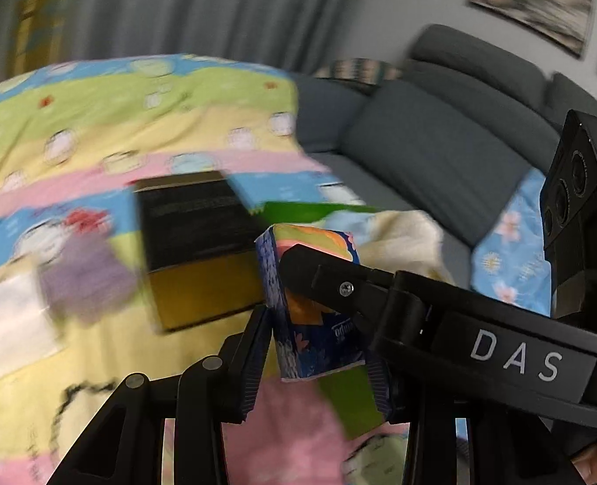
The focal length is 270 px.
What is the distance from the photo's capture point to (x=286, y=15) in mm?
885

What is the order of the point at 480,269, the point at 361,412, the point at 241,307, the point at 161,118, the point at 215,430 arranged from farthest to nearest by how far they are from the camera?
the point at 480,269, the point at 161,118, the point at 241,307, the point at 361,412, the point at 215,430

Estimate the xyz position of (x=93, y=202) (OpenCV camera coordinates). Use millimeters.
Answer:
(-322, -62, 329)

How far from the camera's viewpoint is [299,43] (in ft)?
3.402

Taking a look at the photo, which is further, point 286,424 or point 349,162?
point 349,162

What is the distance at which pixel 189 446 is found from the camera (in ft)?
0.141

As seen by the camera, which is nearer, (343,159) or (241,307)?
(241,307)

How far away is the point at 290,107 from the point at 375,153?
29.0cm

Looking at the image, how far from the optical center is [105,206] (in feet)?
1.091

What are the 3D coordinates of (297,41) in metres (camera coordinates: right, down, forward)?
(-0.020, -0.952, 1.025)

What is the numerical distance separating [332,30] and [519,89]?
3.095 ft

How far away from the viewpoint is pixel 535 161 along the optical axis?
59.1cm

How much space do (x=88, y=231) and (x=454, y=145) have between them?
2.799 feet

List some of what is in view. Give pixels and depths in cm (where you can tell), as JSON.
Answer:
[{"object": "grey sofa", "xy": [428, 127], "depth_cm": 69.6}, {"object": "white folded cloth", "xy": [8, 328]}, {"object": "blue tissue pack", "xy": [314, 306]}, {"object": "cartoon bedspread", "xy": [100, 118], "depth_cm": 39.7}]

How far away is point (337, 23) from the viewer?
3.429 ft

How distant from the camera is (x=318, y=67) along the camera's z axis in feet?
3.874

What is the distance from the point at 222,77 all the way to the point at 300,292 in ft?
2.059

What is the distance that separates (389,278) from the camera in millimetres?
77
